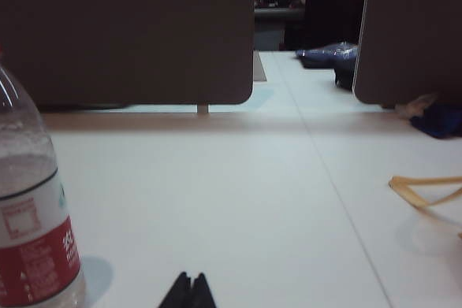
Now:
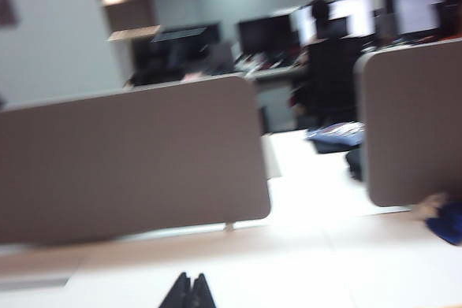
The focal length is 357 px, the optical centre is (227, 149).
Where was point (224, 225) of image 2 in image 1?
[196, 108]
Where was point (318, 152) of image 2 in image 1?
[304, 67]
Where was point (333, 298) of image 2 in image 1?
[305, 167]
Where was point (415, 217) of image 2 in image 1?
[399, 116]
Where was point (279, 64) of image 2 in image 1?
[274, 6]
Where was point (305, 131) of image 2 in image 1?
[294, 51]
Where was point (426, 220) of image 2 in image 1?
[410, 119]
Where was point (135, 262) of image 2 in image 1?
[96, 129]
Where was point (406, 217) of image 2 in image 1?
[390, 116]
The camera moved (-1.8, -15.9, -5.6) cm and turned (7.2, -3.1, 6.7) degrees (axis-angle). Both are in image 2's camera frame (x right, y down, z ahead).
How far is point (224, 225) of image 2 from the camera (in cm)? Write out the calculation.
In image 1: (196, 108)
Lens distortion: small
With the camera's turn undone = (196, 108) rotated by (-7.2, 3.1, -6.7) degrees = (214, 156)
Shift in y = 156 - 225 = -69 px
Pixels from centre = 156 - 149 = 7 px
Depth = (focal length * move down - pixels from centre * move ahead) / shift = (357 * (-15.9) - 7 * (-5.6)) / (-69) = (-5676.3 - (-39.2)) / (-69) = -5637.1 / (-69) = 81.7 cm
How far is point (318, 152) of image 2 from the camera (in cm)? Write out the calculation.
In image 1: (304, 67)
Lens distortion: small
With the camera's turn undone = (304, 67) rotated by (-7.2, 3.1, -6.7) degrees = (315, 103)
Shift in y = 103 - 152 = -49 px
Pixels from centre = 103 - 149 = -46 px
Depth = (focal length * move down - pixels from centre * move ahead) / shift = (357 * (-15.9) - (-46) * (-5.6)) / (-49) = (-5676.3 - 257.6) / (-49) = -5933.9 / (-49) = 121.1 cm
